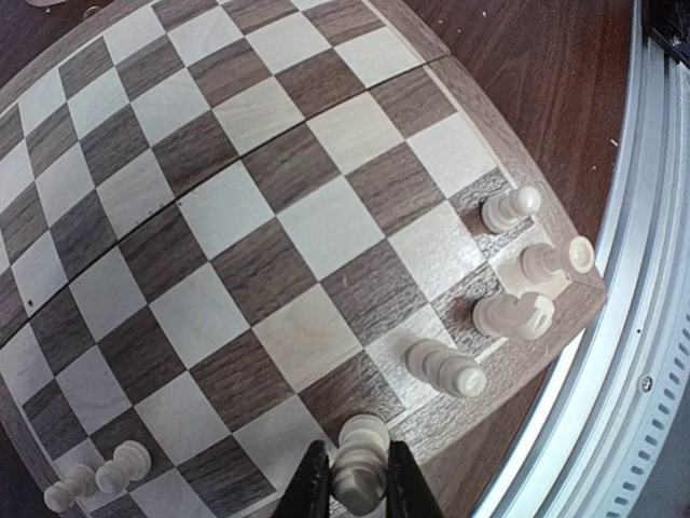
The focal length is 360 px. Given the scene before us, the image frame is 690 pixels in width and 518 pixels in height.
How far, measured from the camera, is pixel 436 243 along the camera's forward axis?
14.0cm

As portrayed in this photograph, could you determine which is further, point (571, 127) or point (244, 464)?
point (571, 127)

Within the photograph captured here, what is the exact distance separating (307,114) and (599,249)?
0.565 ft

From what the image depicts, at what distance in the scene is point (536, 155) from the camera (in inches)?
6.99

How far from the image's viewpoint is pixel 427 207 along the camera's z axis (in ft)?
0.462

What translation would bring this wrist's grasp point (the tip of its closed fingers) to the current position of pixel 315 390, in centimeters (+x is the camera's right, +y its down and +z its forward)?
(-1.6, -0.8, 3.7)

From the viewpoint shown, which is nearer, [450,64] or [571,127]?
[450,64]

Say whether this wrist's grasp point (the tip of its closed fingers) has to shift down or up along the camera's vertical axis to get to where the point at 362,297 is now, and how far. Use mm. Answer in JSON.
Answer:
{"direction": "up", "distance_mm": 43}

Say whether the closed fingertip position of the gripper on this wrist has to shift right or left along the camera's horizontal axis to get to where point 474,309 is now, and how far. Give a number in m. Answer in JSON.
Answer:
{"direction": "right", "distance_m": 0.046}

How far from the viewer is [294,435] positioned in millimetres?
127

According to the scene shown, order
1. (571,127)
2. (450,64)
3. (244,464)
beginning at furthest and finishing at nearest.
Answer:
(571,127), (450,64), (244,464)

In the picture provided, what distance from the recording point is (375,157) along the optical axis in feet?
0.461

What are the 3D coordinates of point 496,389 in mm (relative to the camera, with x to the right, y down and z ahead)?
(58, 49, 137)

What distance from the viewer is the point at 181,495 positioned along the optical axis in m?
0.119

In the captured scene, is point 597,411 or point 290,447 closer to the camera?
point 290,447

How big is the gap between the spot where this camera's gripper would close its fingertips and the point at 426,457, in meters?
0.052

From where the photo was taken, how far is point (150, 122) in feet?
0.434

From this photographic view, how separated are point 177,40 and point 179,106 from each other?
4.2 cm

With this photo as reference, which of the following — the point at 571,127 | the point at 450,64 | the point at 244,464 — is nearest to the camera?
the point at 244,464

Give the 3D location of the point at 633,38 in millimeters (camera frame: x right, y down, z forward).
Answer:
(242, -201, 207)

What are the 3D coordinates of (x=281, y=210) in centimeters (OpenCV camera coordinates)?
(-2.8, -2.2, 13.4)

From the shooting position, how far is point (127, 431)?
0.119 m

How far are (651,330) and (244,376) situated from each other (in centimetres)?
23.2

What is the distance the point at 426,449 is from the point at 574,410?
3.82 inches

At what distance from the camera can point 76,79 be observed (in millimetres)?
131

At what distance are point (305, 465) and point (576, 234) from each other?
150mm
